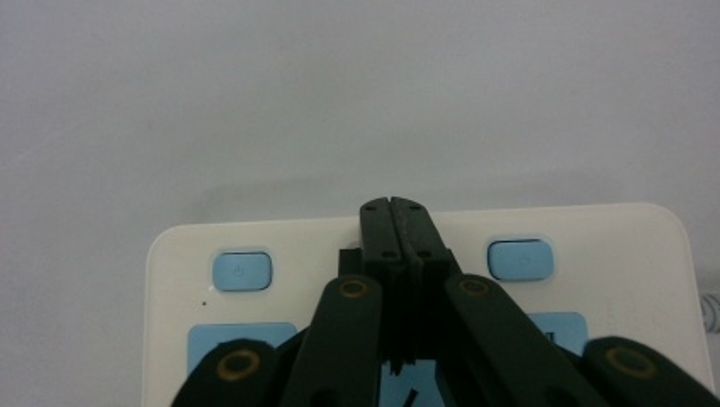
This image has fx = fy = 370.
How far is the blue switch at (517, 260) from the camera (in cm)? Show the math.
Physical size ≈ 1.9 cm
Edge pixels: (488, 260), (552, 260)
Apparent size = 552 - 488 = 64 px
Distance = focal length · physical size / apparent size = 370 · 1.9 / 64 = 11.0 cm
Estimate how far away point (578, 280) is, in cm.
10.9
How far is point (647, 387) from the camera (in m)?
0.050
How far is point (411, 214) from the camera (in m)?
0.094
